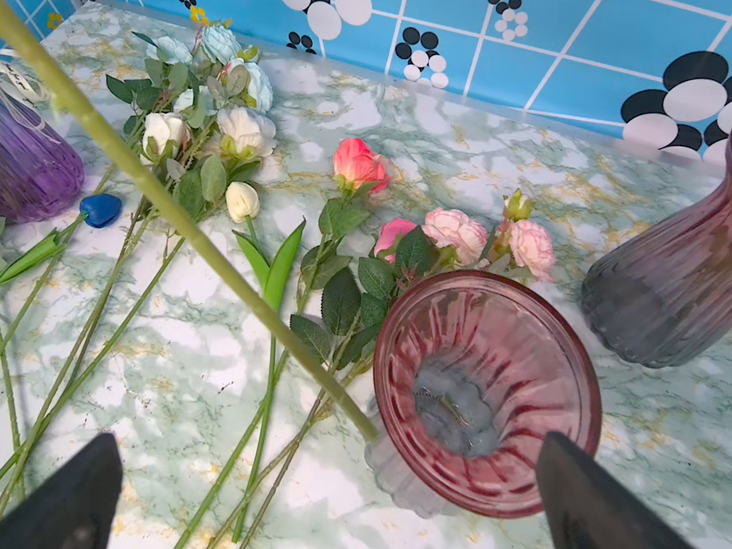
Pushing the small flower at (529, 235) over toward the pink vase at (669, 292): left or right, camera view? right
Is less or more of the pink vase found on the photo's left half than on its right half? less
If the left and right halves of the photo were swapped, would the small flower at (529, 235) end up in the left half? yes
